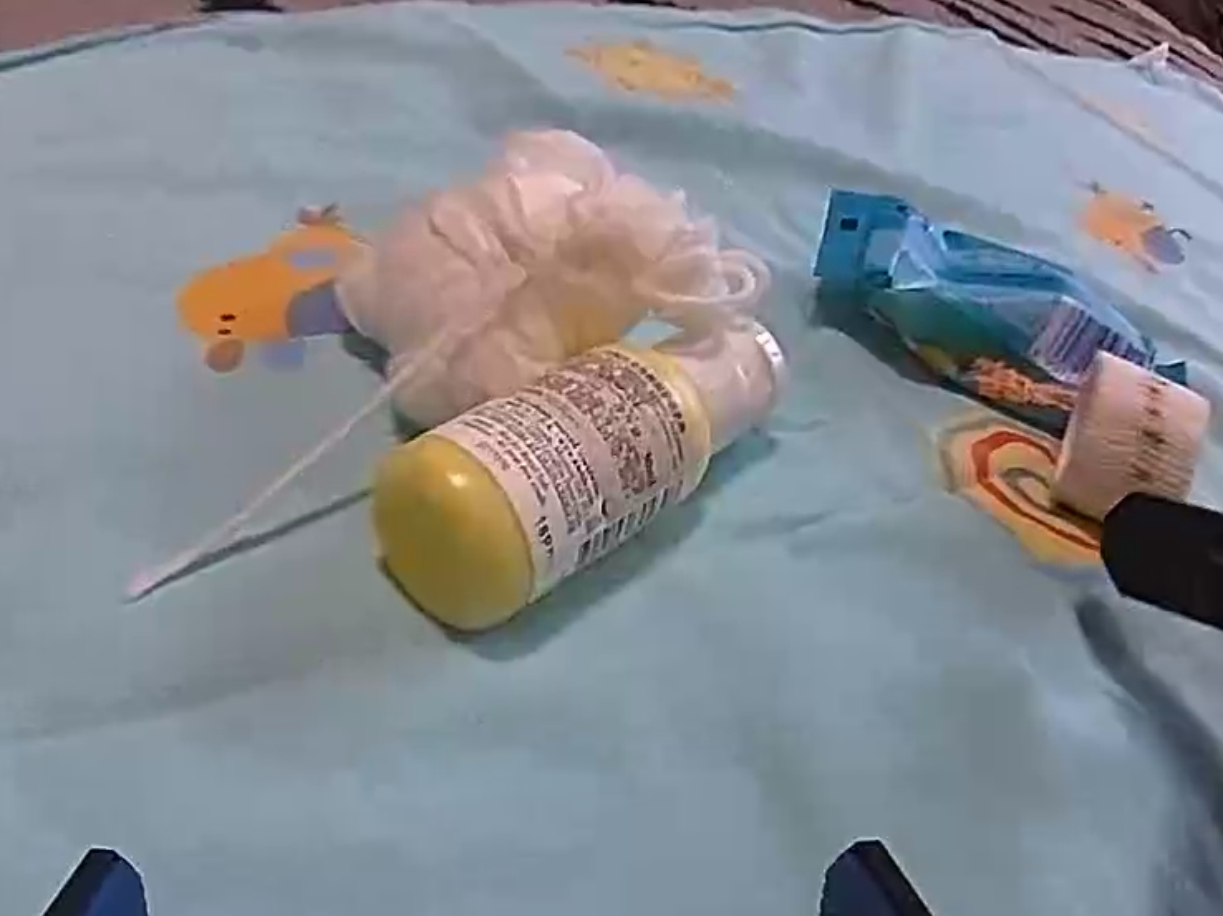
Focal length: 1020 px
[request] If x runs from the photo's left edge rightward, is the yellow-capped bottle @ column 532, row 486's x minus the blue wrapper's x negative?
[reply] yes
[request] If this image had been mistakenly mirrored left-to-right, on which side of the yellow-capped bottle @ column 532, row 486 would the white tape roll appear, left or right?
[reply] left
[request] Suppose you tipped the photo onto its side so its top edge faced right. Which of the blue wrapper or the yellow-capped bottle @ column 532, row 486 would sit nearer the left edge?
[reply] the yellow-capped bottle
[request] To move the white tape roll closer to the middle of the picture, which way would it have to go, right or left?
[reply] left
